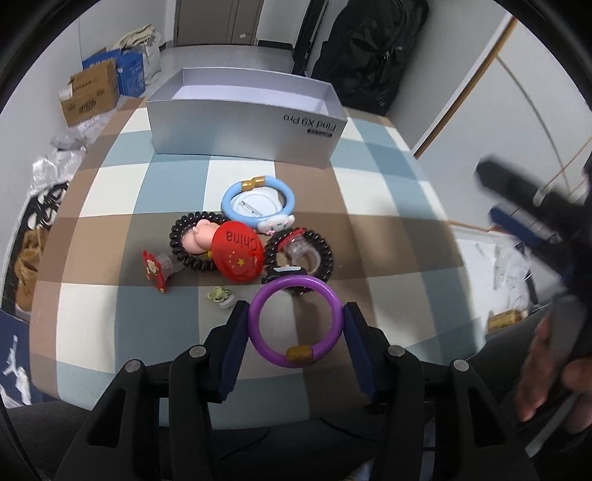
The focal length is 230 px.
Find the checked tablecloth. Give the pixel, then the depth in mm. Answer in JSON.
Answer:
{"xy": [121, 207], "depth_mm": 152}

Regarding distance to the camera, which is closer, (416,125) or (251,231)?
(251,231)

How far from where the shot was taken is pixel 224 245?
0.455ft

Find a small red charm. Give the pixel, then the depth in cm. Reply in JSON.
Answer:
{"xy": [155, 269], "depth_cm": 12.2}

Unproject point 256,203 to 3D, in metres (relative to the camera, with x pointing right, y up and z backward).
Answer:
(-0.032, 0.040, -0.182)

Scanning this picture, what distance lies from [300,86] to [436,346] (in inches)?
12.18

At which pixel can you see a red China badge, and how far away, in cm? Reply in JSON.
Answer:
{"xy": [238, 255], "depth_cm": 14.4}

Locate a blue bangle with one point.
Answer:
[257, 202]

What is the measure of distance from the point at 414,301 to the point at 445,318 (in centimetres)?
4.4

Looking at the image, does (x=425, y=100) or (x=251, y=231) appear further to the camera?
(x=425, y=100)

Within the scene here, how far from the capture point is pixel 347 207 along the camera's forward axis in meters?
0.208

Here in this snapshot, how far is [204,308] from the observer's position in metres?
0.138

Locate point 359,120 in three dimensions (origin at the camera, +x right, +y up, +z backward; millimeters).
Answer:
(98, 203, -301)

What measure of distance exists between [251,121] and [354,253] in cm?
14.4

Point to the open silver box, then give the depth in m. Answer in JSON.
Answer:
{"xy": [244, 126], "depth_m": 0.174}

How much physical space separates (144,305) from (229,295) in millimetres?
62

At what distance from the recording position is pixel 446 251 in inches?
8.52

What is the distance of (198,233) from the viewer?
0.140m

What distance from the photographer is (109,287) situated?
12.3 cm

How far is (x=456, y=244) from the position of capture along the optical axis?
0.227 m

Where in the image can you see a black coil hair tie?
[177,238]

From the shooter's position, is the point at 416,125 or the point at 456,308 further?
the point at 416,125

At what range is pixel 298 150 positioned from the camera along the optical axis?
0.668 feet
